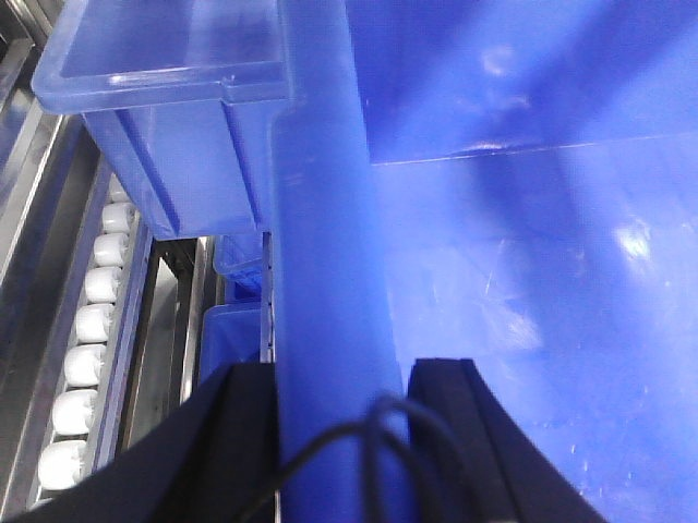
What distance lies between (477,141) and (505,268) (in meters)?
0.079

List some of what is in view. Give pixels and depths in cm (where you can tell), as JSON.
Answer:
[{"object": "roller rack", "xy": [87, 326], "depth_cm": 43.5}, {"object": "thin black cable", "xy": [375, 430]}, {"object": "blue bin", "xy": [525, 272], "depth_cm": 29.5}]

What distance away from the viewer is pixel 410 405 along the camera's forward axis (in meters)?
0.096

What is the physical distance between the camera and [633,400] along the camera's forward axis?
268mm

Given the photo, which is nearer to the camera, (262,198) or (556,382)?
(556,382)

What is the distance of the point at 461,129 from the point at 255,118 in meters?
0.137

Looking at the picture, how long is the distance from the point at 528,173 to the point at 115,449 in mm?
389

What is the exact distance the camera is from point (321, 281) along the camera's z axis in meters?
0.122

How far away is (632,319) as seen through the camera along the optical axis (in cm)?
28.7

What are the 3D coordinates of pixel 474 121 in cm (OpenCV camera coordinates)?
(8.0, -6.6, 30.6)

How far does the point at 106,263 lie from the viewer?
484 mm

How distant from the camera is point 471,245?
303mm

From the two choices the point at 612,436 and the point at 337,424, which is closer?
the point at 337,424

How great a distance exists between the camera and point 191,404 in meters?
0.095

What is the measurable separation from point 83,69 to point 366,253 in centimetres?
30.8

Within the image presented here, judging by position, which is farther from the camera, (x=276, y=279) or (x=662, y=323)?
(x=662, y=323)

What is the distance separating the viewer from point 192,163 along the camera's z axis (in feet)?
1.301

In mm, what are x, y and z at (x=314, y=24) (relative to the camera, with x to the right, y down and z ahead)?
(-7, -76, 192)
